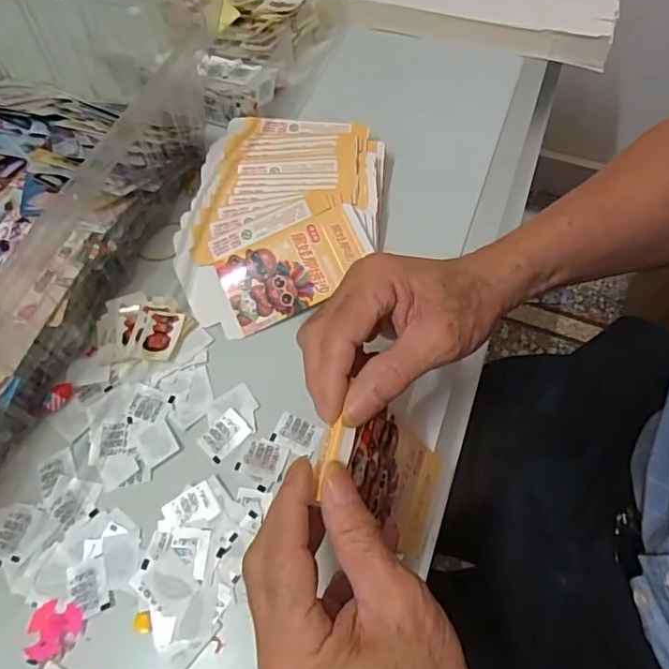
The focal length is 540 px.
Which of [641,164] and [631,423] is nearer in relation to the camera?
[641,164]

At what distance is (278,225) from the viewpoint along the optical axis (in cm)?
43.5

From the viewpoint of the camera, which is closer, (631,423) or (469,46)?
(631,423)

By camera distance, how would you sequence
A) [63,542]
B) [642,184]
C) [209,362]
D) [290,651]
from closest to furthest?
[290,651] → [642,184] → [63,542] → [209,362]

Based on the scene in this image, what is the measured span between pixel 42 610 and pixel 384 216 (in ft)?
1.18

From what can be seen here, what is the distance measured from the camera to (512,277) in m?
0.32

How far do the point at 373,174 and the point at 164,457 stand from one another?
274mm

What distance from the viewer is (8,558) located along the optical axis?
1.236 feet

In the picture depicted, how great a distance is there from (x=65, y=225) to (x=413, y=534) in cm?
32.7

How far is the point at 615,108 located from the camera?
107.1 cm

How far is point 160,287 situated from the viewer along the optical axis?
0.45 m

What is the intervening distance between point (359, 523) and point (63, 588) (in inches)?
8.41

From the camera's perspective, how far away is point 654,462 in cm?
32.8

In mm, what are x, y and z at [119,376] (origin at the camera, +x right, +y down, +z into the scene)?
(-157, 28, 422)

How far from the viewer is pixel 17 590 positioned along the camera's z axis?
36.8cm

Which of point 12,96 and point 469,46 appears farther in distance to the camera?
point 469,46

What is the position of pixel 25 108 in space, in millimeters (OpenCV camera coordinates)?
(-259, -194, 459)

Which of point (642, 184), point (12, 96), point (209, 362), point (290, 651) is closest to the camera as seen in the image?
point (290, 651)

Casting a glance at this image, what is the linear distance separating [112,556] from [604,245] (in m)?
0.37

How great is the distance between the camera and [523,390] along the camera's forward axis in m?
0.51

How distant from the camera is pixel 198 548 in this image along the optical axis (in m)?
0.37

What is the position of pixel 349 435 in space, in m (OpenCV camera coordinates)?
(0.010, 0.050, 0.288)

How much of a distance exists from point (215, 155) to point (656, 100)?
100.9cm
